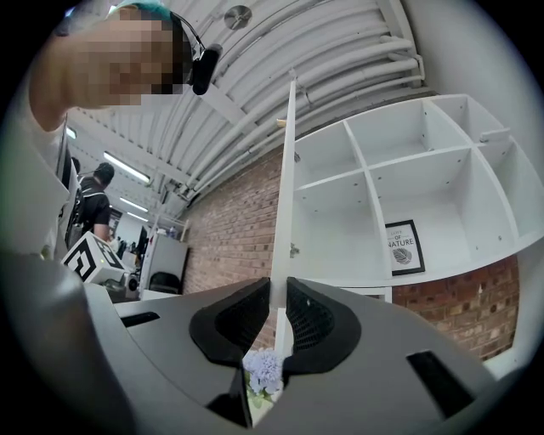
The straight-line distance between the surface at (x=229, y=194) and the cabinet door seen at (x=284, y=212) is 164.1 centimetres.
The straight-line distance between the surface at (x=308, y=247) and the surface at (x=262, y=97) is 161.1 centimetres.
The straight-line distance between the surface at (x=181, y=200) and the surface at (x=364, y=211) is 365.1 centimetres.
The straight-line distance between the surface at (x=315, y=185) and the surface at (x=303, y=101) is 94.2 centimetres.
